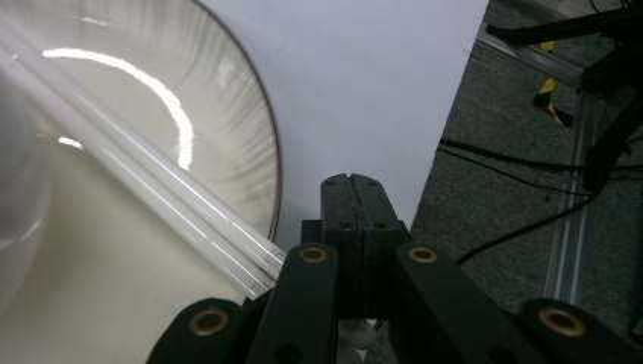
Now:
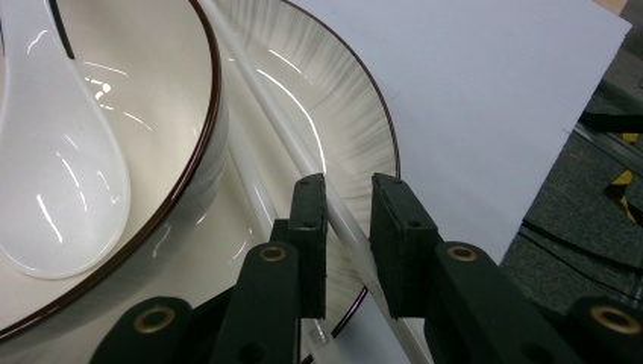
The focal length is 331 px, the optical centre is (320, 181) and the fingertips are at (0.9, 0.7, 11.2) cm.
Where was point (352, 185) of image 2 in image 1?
[229, 165]
